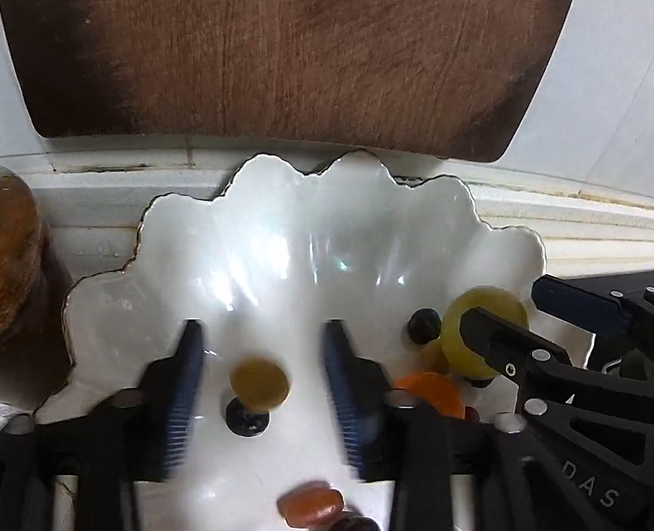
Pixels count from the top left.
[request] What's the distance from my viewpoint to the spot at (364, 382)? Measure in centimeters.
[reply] Approximately 9.3 cm.
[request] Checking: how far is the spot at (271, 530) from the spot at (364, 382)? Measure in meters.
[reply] Approximately 0.123 m.
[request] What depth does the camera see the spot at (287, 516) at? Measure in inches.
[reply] Approximately 5.9 in.
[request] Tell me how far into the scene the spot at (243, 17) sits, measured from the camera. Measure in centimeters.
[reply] Approximately 12.2 cm.
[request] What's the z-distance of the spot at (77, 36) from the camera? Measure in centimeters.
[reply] Approximately 10.9 cm.
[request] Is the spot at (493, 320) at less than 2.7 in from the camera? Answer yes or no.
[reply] No.
